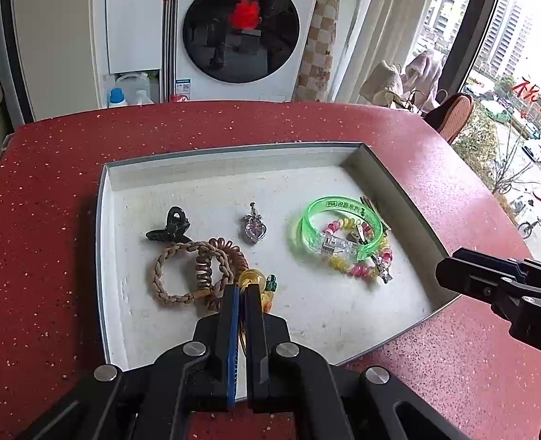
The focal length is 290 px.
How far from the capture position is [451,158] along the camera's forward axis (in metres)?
0.459

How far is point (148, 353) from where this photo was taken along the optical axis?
0.169 meters

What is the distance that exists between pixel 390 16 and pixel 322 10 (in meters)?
0.336

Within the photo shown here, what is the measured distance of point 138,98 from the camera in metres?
1.012

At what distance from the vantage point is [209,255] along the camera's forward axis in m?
0.208

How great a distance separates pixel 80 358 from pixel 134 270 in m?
0.083

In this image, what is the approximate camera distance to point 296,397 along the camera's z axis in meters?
0.066

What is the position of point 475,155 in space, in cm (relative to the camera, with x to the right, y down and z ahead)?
(302.7, -91.8, 331.0)

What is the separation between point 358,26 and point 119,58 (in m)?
1.221

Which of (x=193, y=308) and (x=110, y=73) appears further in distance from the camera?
(x=110, y=73)

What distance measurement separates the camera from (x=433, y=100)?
33.79 inches

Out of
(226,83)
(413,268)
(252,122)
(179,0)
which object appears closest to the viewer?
(413,268)

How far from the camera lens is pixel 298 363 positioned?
74 millimetres

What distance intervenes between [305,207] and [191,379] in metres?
0.232

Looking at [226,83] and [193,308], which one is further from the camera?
[226,83]

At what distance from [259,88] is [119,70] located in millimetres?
650

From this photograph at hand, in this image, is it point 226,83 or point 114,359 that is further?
point 226,83

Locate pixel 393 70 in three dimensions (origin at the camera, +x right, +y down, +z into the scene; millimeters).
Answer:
(429, -503, 815)

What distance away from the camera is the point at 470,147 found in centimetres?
341.4

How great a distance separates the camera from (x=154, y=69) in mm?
1040

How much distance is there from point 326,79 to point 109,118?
4.239 feet

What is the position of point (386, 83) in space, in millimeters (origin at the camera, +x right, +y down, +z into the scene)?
(400, -451, 826)

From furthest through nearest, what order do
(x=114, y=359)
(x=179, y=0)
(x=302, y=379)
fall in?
(x=179, y=0)
(x=114, y=359)
(x=302, y=379)
